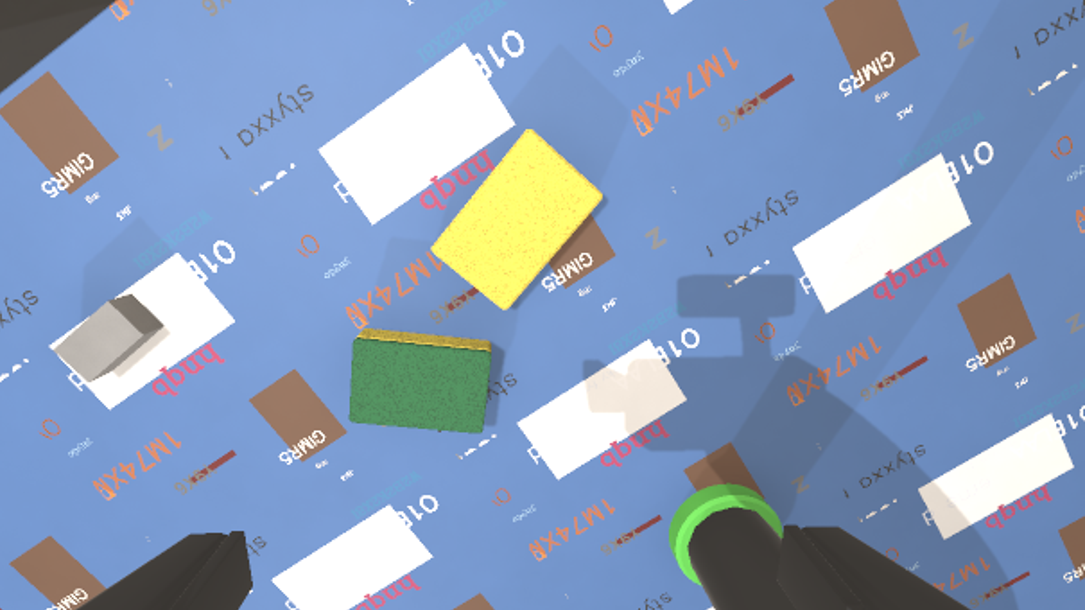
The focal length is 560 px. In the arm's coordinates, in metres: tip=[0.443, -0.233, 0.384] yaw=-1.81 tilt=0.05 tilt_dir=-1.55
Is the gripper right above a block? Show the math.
Block: at (108, 338)
Going straight down, the gripper lands at: (490, 270)
Offset right in the picture ~ -0.262 m
Offset up in the picture ~ -0.041 m
Picture right, in the arm's axes = (cos(yaw), sin(yaw)) = (cos(-1.81), sin(-1.81)) = (-0.237, -0.972)
Picture up, in the arm's axes = (-sin(yaw), cos(yaw)) = (0.972, -0.237)
Move = offset right * picture right + offset up * picture up = -0.262 * (-0.237, -0.972) + (-0.041) * (0.972, -0.237) = (0.022, 0.264) m
Target = tip + move = (0.443, -0.233) + (0.022, 0.264) = (0.465, 0.031) m
Length of the move = sqrt(0.022**2 + 0.264**2) = 0.265 m
Lined up (within 0.02 m)? 0.265 >= 0.02, so no
